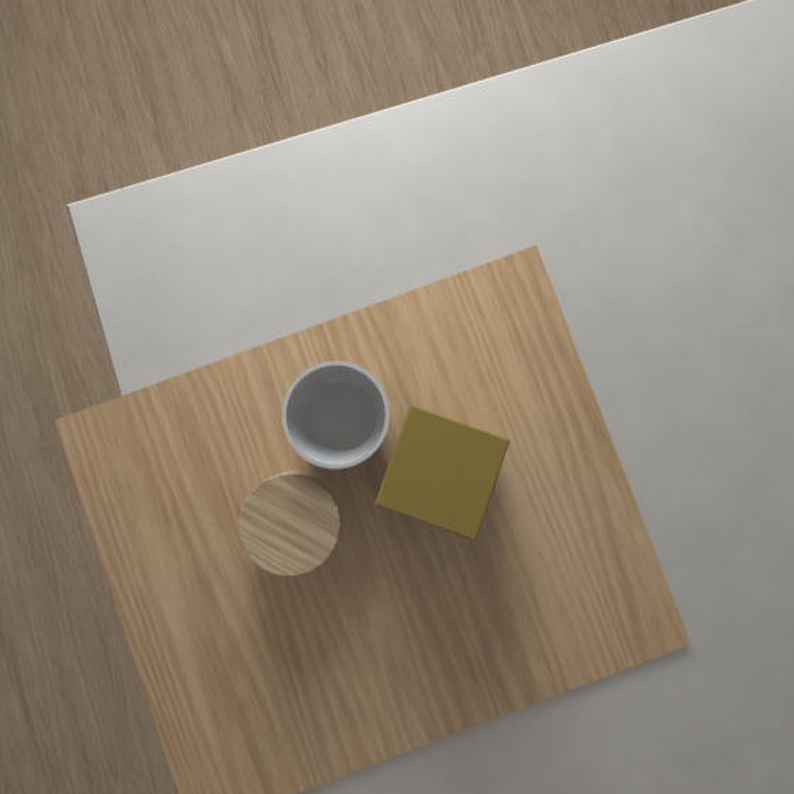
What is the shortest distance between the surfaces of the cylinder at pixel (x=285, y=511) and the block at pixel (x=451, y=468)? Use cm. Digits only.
2
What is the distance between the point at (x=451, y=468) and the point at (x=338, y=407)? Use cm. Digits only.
9
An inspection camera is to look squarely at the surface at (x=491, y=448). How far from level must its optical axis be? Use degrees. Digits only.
90
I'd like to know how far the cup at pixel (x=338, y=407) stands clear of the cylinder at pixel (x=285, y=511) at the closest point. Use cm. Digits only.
1
